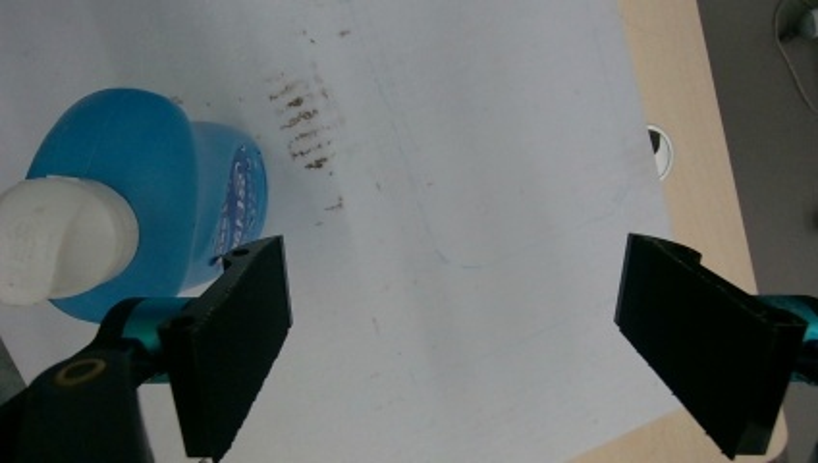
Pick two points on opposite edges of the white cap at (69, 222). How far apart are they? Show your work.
Actual size ≈ 3.3 cm
Edge pixels: (69, 178), (69, 296)
Size in pixels = 296 - 178 = 118 px
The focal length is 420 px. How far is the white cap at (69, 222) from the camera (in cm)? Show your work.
Distance = focal length × actual size / size in pixels = 420 × 3.3 / 118 = 11.7 cm
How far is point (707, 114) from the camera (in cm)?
37.2
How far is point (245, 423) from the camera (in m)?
0.317
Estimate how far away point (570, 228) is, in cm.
34.4
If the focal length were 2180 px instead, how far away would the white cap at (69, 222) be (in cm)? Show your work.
Distance = focal length × actual size / size in pixels = 2180 × 3.3 / 118 = 61.0 cm
